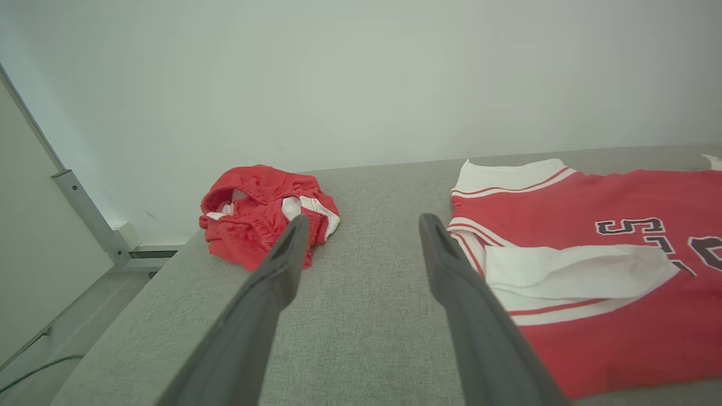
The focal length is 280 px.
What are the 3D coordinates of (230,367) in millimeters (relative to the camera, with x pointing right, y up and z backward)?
(-28, -32, -57)

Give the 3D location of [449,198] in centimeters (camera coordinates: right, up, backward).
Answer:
(11.5, 2.3, -36.0)

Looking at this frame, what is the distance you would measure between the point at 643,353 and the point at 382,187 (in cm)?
31.9

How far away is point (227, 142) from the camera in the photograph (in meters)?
0.702

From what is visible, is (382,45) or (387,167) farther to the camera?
(382,45)

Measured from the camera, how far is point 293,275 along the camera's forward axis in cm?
8.7

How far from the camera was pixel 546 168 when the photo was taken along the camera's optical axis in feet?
1.204

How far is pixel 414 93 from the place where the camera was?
604mm

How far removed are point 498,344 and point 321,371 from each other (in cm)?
18.2

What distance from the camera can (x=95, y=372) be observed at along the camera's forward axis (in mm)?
234

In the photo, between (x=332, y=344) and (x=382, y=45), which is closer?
(x=332, y=344)

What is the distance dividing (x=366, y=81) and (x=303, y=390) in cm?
58.7

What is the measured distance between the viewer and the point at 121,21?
1.892 feet

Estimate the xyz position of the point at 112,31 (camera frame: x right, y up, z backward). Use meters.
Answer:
(-0.569, 0.421, -0.588)

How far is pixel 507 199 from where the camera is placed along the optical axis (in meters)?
0.320

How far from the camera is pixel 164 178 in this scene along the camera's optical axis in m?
0.777

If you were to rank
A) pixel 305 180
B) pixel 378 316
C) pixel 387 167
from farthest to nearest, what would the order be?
pixel 387 167 → pixel 305 180 → pixel 378 316

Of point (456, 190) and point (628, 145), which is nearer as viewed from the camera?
point (456, 190)

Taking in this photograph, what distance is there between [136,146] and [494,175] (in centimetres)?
88.7

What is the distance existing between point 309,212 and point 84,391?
0.835 ft

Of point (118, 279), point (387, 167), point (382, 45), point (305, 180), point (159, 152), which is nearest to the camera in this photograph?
point (305, 180)

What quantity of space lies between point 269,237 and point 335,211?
0.093 metres

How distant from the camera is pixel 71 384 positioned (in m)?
0.230
